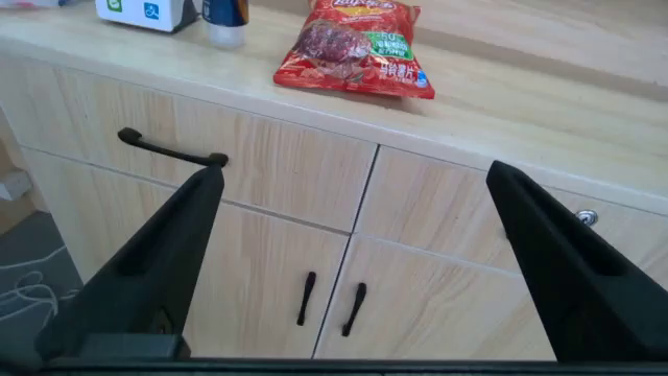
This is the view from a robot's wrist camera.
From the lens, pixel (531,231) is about 95 millimetres away.
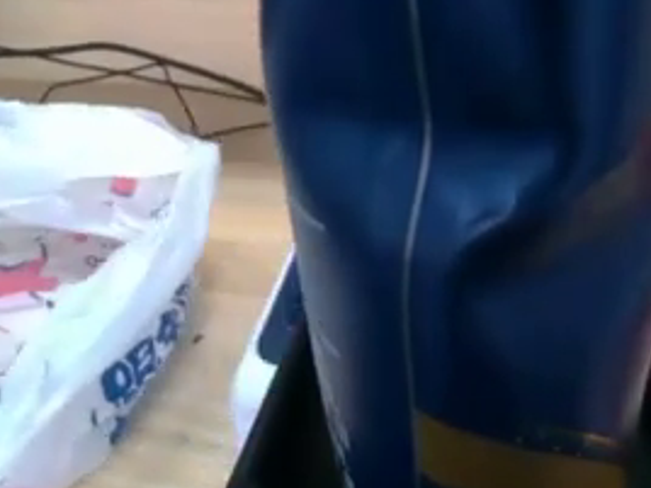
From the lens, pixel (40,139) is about 460 millimetres away.
